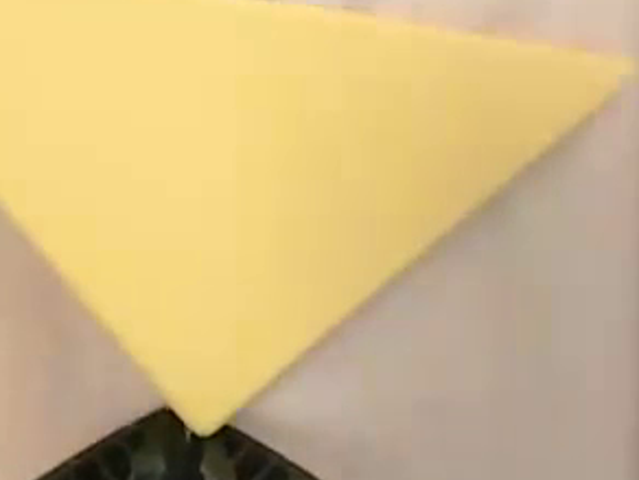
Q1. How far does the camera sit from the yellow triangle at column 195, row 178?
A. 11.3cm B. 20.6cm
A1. A.

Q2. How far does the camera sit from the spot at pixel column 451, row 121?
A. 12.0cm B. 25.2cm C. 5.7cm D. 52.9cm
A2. A.

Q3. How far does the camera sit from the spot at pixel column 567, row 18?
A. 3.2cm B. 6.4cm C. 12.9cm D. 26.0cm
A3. C.

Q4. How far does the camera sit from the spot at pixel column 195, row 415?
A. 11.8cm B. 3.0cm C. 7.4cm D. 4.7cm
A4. A.

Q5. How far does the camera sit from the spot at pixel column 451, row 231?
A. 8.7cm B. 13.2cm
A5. B.

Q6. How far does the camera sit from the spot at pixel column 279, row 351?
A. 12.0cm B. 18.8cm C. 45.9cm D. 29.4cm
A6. A.

